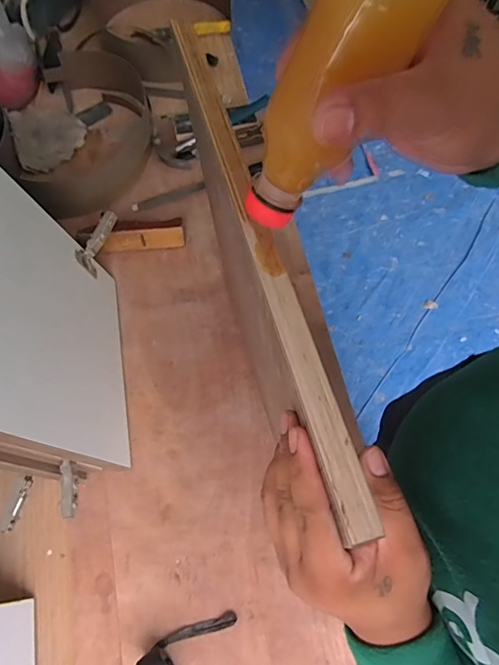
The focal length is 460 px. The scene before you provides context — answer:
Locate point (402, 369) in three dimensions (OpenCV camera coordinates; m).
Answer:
(0.463, 0.118, 1.424)

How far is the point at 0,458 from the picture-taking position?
19.50 inches

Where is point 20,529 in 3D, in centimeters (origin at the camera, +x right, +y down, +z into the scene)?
(-34.0, 29.2, 63.8)

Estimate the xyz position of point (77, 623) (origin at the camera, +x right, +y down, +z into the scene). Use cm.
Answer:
(-23.1, 39.0, 57.5)

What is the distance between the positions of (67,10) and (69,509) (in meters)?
1.20

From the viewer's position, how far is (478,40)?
0.22 metres

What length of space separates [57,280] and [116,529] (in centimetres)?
37.7

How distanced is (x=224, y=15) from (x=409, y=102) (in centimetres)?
120.2

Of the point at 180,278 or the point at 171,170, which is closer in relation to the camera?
the point at 180,278

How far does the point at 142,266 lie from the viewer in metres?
0.84

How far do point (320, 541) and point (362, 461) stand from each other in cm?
5.1

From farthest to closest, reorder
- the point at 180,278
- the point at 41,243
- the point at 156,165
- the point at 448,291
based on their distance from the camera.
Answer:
1. the point at 448,291
2. the point at 156,165
3. the point at 180,278
4. the point at 41,243

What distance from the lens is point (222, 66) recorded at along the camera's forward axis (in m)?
1.09

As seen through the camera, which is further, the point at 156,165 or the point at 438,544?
the point at 156,165

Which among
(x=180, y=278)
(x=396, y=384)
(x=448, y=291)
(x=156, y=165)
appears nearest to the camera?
(x=180, y=278)

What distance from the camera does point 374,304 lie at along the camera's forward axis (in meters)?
1.54

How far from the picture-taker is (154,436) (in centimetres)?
69.7

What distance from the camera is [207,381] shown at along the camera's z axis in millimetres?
748

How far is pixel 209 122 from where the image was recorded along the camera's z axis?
0.35 m

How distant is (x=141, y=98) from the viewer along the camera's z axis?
3.438 ft

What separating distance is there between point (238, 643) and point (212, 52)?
1.19 m

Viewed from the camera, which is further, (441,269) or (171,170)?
(441,269)

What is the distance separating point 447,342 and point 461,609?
1.31m
